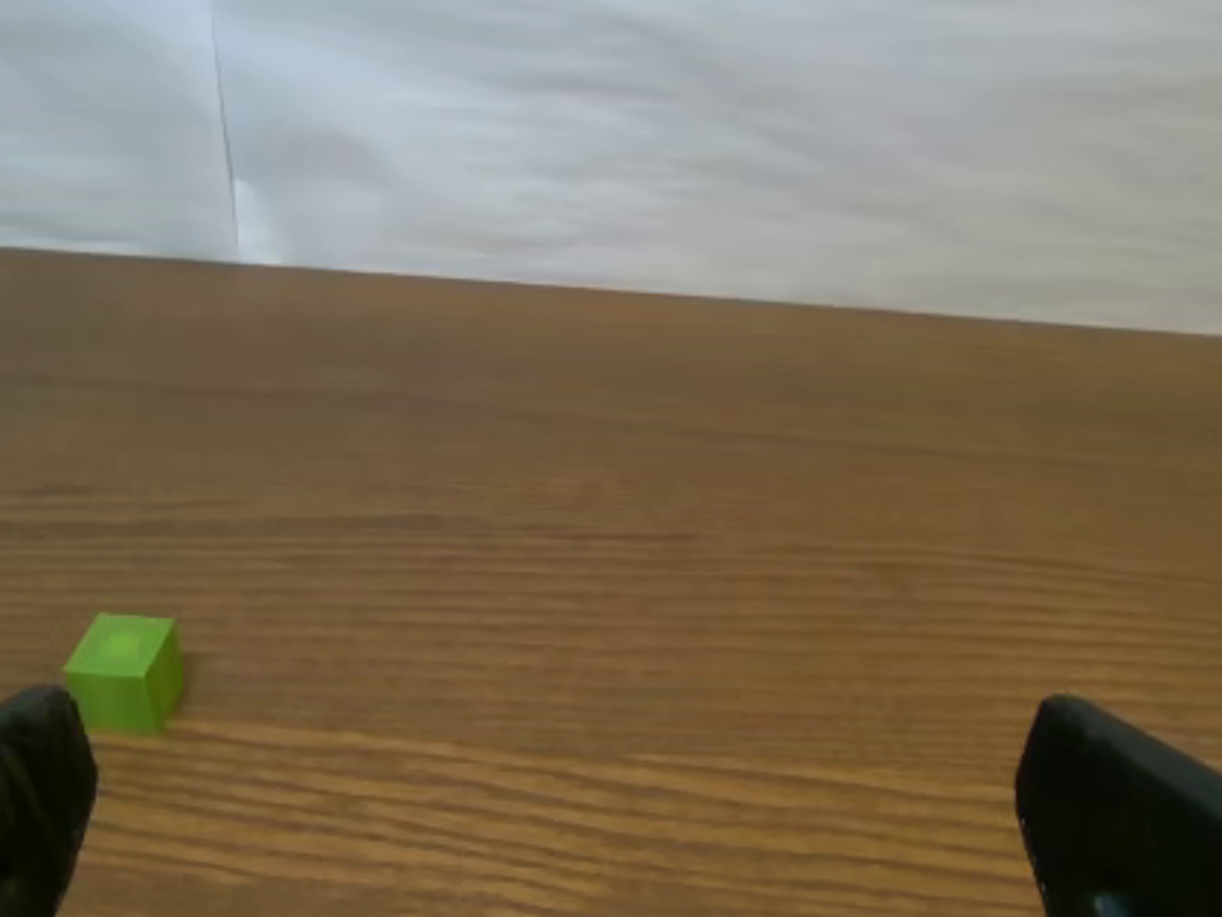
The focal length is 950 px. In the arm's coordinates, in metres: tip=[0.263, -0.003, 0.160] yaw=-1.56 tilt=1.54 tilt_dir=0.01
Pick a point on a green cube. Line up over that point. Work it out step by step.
Green cube: at (126, 668)
Where the gripper would land: below the image
Error right in the image ≈ -0.131 m
Error up in the image ≈ 0.152 m
Image right, in the arm's axes = (cos(yaw), sin(yaw)) = (cos(-1.56), sin(-1.56)) = (0.011, -1.000)
Image up, in the arm's axes = (-sin(yaw), cos(yaw)) = (1.000, 0.011)
Move = error right * image right + error up * image up = -0.131 * (0.011, -1.000) + 0.152 * (1.000, 0.011) = (0.151, 0.133) m
Target = tip + move = (0.263, -0.003) + (0.151, 0.133) = (0.414, 0.130) m
Distance to move = sqrt(0.151^2 + 0.133^2) = 0.201 m
Already lined up (within 0.02 m)? 0.201 >= 0.02, so no
